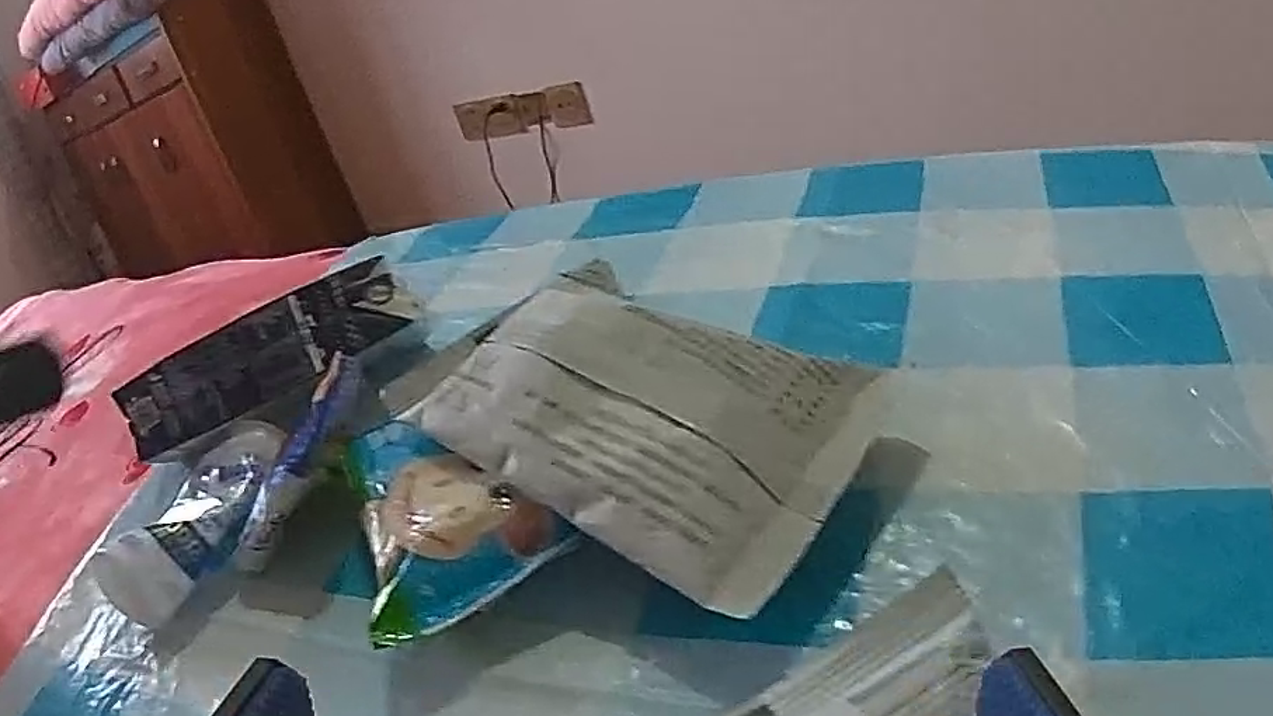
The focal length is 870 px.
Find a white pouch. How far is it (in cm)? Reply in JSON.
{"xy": [703, 452], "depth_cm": 21.3}
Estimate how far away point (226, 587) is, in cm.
27.5
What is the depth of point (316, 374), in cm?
31.6
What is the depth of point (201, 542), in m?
0.264
